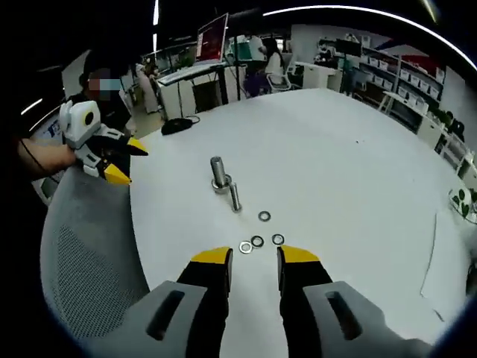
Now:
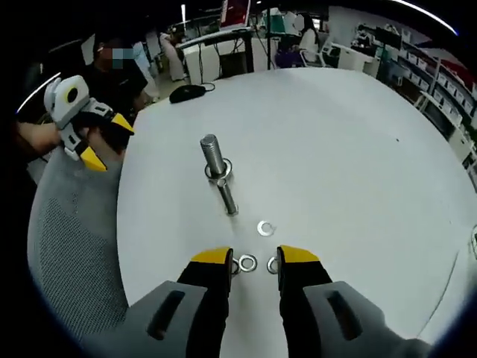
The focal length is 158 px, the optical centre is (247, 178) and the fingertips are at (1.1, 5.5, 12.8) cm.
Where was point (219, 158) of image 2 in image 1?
[222, 173]
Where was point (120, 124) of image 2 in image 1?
[136, 146]
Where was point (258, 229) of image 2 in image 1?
[259, 218]
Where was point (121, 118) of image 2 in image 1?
[136, 141]
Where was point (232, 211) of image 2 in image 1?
[238, 208]
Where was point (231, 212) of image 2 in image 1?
[237, 209]
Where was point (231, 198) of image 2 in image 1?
[237, 197]
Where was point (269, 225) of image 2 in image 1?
[267, 213]
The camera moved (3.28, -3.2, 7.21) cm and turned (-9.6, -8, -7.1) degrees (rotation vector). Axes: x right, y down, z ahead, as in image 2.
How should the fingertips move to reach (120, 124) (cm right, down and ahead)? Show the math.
Match in image 1: (136, 146)
Lens distortion: too large to triangulate
Depth: about 16.6 cm
Right of the camera: about -18.9 cm
Down from the camera: about -8.1 cm
Offset = (right, down, depth) - fingertips = (-18.9, -8.1, 16.6) - (1.1, 5.5, 12.8) = (-20.0, -13.6, 3.8) cm
If I closed now, would that point be between the fingertips? no
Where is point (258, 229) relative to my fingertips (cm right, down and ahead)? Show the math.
Match in image 1: (259, 218)
Lens distortion: small
With the camera's turn undone = (259, 218) rotated by (9.6, 8, 7.1) degrees = (277, 194)
Disparity in y = 194 - 229 = -35 px
Pixels from centre = 194 - 178 = 16 px
Depth = (focal length * move down - pixels from centre * move ahead) / disparity = (158 * (-3.2) - 16 * 7.21) / (-35) = (-505.6 - 115.36) / (-35) = -620.96 / (-35) = 17.7 cm
Right of the camera: about 1.3 cm
Down from the camera: about 5.9 cm
Offset = (right, down, depth) - fingertips = (1.3, 5.9, 17.7) - (1.1, 5.5, 12.8) = (0.2, 0.4, 4.9) cm
If I closed now, would that point be between the fingertips? no
